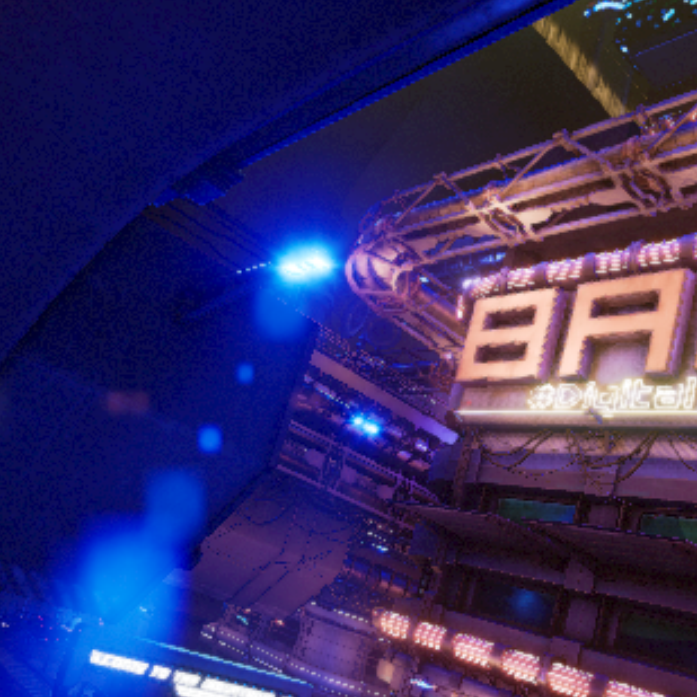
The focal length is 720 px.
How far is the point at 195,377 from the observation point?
11.1m

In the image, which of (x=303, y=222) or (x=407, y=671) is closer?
(x=407, y=671)

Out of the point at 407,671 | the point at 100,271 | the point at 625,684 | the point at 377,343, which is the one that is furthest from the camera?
the point at 377,343

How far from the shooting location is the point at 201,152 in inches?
233

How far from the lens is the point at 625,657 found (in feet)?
69.9

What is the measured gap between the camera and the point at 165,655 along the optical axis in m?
12.0

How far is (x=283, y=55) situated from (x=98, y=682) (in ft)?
152

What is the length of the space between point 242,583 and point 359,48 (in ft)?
119

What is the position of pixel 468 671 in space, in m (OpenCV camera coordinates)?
(3.77, 10.66, 23.97)

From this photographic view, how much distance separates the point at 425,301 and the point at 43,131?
32.1m

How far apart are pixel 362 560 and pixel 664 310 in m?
26.2

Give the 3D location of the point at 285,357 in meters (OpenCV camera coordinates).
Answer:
(-1.16, 0.18, 12.40)

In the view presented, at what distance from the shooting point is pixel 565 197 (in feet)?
87.2

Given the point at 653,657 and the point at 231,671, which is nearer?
the point at 231,671

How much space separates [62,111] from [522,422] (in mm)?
21987

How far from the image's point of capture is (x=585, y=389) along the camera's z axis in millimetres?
24559

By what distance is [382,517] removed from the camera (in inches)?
1488

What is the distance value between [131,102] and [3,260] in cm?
273

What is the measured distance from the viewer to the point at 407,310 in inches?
1522

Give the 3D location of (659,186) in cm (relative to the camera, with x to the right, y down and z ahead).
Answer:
(908, -478, 2411)

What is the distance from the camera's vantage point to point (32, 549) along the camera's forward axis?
1151 cm

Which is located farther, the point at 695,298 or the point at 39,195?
the point at 695,298

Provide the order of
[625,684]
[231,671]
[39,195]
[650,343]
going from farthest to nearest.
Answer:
[650,343], [625,684], [231,671], [39,195]
